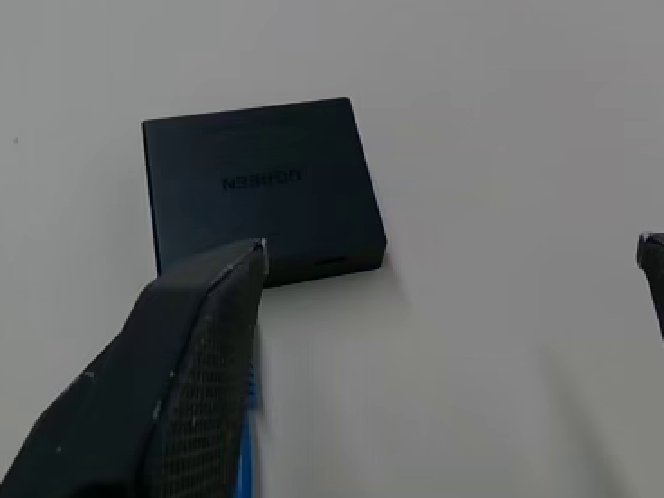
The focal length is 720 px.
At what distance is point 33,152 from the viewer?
0.20 m

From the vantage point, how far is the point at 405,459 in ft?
0.55

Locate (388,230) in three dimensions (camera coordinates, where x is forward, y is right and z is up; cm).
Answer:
(19.3, 1.6, 0.5)

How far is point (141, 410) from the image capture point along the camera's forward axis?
2.52 inches

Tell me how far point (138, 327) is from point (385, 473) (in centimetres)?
10.8

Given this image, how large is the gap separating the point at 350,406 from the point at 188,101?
100 millimetres

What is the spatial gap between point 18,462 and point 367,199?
0.12 m

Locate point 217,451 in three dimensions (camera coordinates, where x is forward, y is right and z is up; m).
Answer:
(0.077, -0.012, -0.021)

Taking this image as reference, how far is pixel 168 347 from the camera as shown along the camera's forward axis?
70mm

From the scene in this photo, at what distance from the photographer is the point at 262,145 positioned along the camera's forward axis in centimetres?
17.7

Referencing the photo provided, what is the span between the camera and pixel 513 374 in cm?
17.7

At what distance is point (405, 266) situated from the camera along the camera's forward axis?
189 mm

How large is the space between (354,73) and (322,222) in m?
0.07

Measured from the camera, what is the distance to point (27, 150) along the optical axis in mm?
198

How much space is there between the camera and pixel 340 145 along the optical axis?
0.18 metres

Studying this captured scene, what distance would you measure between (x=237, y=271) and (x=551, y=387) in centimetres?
11.5

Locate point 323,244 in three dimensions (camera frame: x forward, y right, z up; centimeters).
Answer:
(16.8, -0.2, 0.1)
